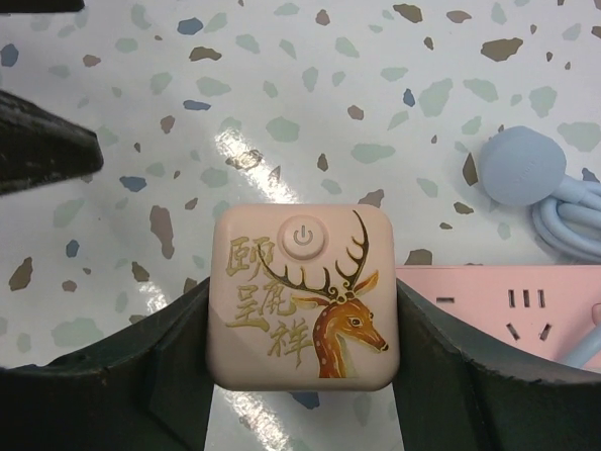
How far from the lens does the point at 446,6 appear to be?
0.790ft

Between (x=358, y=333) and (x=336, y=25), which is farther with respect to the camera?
(x=336, y=25)

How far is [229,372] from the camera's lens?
110 millimetres

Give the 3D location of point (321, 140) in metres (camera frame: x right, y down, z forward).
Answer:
(0.012, -0.048, 0.227)

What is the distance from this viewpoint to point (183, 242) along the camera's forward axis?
0.716 feet

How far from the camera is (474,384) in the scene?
2.63 inches

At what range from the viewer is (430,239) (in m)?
0.211

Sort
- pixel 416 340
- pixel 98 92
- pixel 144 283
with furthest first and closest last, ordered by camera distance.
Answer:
pixel 98 92, pixel 144 283, pixel 416 340

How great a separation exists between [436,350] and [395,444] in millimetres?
132

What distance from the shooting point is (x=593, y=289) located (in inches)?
6.66

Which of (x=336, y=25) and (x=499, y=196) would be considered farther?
(x=336, y=25)

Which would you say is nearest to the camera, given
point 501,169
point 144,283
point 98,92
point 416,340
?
point 416,340

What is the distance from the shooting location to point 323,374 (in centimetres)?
10.9

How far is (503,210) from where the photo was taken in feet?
0.695

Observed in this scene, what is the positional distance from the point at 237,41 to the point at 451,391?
0.756ft

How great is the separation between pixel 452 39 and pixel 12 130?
22.9cm

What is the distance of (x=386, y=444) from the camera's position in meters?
0.190

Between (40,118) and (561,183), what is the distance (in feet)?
0.686

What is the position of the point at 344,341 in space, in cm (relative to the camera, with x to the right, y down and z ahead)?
(1.3, 3.3, 11.1)

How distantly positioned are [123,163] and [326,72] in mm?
129

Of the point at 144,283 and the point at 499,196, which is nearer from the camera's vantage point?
the point at 499,196

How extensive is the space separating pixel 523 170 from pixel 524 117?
0.179 ft

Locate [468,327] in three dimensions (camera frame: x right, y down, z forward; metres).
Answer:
(0.041, 0.025, 0.095)
